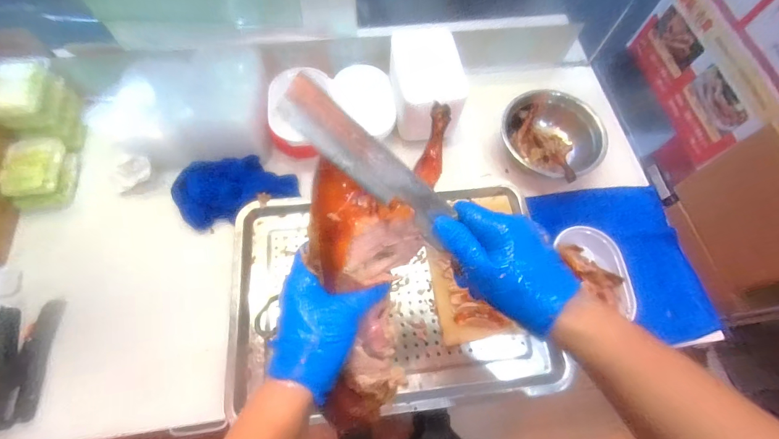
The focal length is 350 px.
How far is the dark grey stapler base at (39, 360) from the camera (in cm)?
52.4
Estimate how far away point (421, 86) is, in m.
0.597
